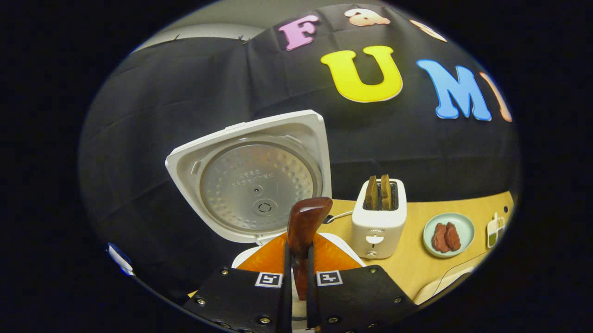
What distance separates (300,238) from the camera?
9.7 cm

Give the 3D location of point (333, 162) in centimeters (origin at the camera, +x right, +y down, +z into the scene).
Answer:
(16.1, -3.5, 65.2)

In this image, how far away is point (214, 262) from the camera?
686 millimetres

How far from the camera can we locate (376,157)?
1.798ft

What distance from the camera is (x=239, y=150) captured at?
0.175 m

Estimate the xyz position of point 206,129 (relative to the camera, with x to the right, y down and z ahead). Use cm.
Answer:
(-54.7, -27.4, 74.4)

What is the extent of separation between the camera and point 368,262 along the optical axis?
0.942 ft

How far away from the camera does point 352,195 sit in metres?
0.657

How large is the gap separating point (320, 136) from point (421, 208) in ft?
1.752

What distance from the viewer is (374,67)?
1.315ft

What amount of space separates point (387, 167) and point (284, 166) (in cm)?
51.4

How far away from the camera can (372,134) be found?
1.718 ft

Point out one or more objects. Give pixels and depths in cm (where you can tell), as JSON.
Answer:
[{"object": "small bottle", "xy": [493, 231]}, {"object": "wooden table", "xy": [412, 263]}, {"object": "white toaster", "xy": [378, 219], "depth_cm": 24.9}, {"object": "open rice cooker lid", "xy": [250, 177], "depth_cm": 19.3}, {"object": "pale plate", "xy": [458, 222]}]

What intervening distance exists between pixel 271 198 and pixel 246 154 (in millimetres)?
81

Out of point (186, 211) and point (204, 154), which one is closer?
point (204, 154)

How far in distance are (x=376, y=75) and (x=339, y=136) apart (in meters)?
0.353

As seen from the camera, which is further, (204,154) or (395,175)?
(395,175)

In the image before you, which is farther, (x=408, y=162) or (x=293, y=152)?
(x=408, y=162)
